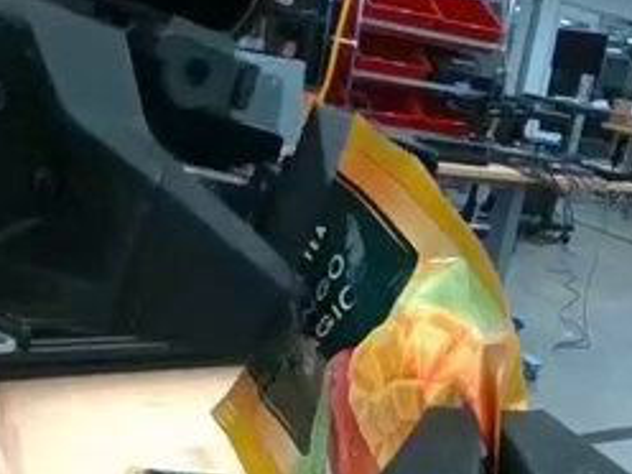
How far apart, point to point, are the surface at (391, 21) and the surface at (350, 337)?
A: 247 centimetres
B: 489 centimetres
B
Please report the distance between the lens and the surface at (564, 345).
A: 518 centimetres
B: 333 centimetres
B
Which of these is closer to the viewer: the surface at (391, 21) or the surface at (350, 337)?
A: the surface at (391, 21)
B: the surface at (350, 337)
B
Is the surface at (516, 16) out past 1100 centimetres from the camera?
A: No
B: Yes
A
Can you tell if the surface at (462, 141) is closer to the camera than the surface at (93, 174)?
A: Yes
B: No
B
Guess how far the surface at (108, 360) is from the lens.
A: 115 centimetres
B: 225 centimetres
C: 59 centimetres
C
